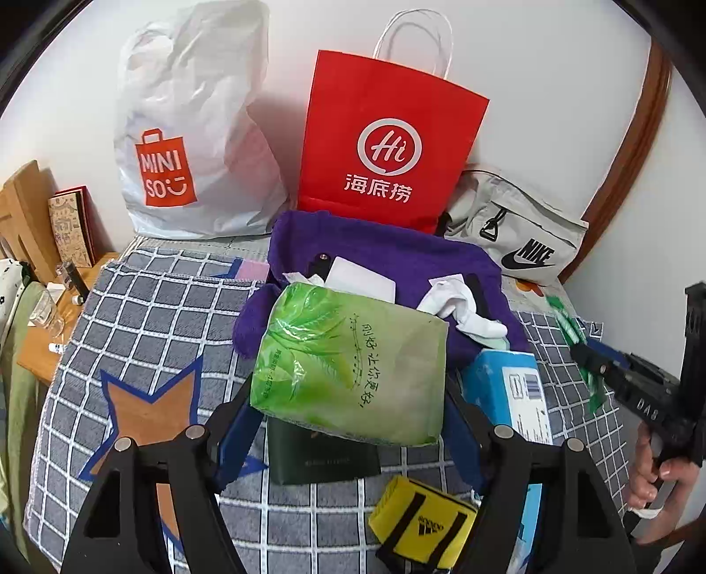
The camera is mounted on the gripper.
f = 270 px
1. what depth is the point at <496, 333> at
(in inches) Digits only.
11.4
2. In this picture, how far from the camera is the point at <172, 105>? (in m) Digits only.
0.172
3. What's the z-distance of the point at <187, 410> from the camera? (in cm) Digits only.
20.9
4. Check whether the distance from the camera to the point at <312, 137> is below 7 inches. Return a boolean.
false
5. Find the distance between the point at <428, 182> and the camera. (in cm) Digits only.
34.9
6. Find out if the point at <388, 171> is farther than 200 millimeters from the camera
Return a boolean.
true
